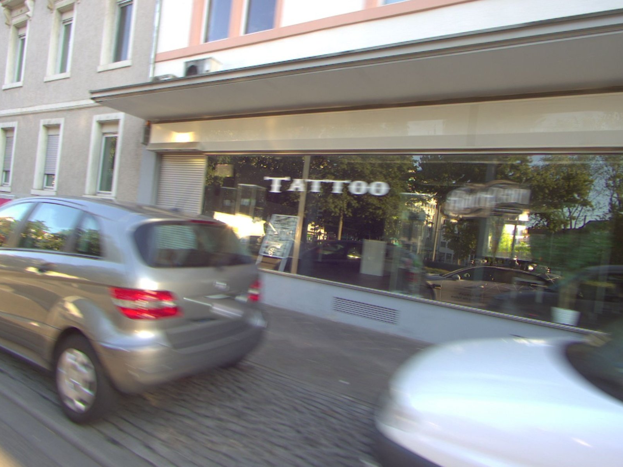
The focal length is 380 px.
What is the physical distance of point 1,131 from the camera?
1327 centimetres

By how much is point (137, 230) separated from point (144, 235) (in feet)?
0.27

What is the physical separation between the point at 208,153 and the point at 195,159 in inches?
25.3

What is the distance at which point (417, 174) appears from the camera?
11.7 metres

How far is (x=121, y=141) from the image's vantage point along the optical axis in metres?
9.85

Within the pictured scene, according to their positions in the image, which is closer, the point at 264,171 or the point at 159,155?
the point at 159,155

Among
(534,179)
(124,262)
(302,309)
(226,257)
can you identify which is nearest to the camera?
(124,262)

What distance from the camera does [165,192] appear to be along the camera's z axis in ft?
30.0

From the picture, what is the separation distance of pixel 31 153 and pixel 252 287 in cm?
1246

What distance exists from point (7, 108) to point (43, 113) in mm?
2657

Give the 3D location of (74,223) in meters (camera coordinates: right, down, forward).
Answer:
(-1.97, -0.08, 3.10)

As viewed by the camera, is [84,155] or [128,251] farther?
[84,155]

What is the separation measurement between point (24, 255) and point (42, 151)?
11.1 metres

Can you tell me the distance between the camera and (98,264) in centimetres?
271

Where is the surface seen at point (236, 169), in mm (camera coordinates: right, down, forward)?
(-1935, -1585, 9869)

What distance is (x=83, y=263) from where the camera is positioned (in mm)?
2794

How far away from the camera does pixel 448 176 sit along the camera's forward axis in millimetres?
11474

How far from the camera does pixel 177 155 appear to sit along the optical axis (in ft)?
29.5

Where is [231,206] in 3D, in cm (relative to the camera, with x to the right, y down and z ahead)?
(-191, -60, 911)

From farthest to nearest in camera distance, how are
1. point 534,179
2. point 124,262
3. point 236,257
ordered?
point 534,179 > point 236,257 > point 124,262

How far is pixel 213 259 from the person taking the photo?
10.4 feet

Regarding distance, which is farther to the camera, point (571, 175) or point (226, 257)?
point (571, 175)

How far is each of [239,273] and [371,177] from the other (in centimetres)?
1037
